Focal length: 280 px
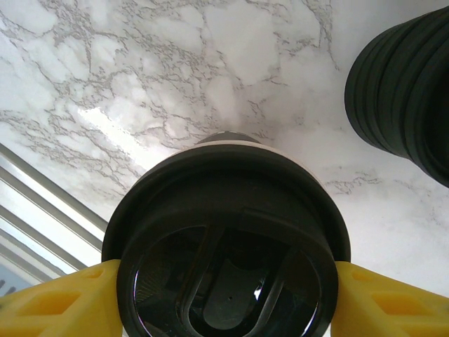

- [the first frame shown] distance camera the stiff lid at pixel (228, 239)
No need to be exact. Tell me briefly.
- Depth: 8cm.
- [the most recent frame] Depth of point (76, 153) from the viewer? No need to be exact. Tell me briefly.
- Roughly 21cm.
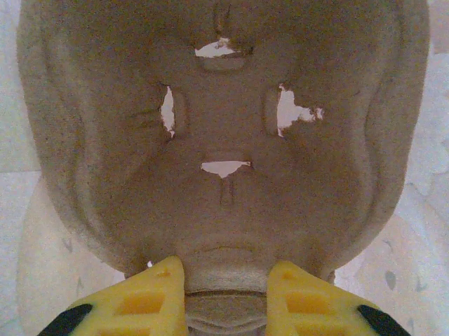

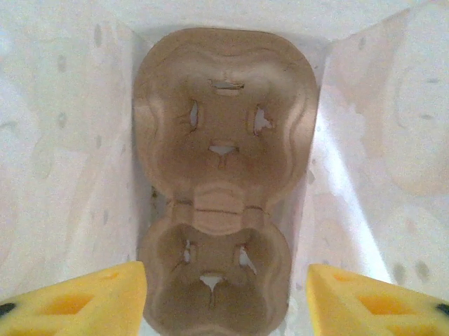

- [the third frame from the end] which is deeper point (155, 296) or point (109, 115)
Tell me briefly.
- Point (109, 115) is more distant.
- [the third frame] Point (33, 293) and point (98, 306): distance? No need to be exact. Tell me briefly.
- About 2cm, straight-line.
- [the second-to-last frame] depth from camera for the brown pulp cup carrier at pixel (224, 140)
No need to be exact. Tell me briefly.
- Roughly 12cm from the viewpoint.
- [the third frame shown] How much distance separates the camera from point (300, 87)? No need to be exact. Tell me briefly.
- The depth is 15cm.
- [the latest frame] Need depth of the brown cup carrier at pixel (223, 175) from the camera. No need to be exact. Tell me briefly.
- Estimated at 18cm.
